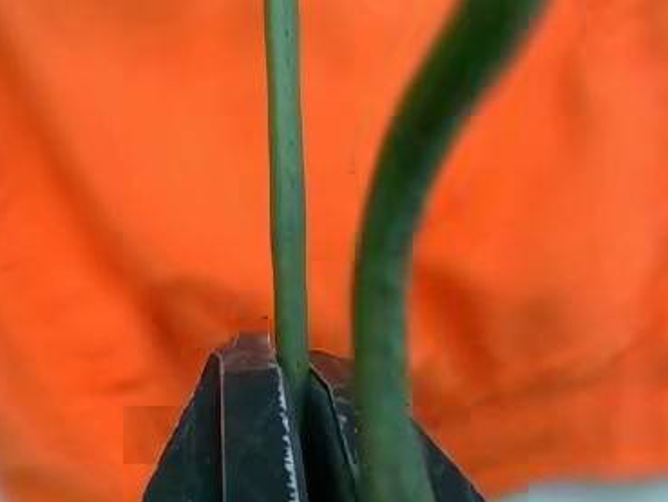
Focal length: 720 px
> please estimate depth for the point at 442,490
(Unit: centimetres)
The camera is 6.5 centimetres from the point at 442,490.
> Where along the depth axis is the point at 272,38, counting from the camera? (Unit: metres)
Depth: 0.091 metres.
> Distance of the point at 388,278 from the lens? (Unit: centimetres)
The depth is 6.9 centimetres.
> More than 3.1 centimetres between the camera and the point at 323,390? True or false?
True
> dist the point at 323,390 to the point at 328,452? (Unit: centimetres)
Roughly 0.8 centimetres in a straight line.
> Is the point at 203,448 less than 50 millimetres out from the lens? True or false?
False
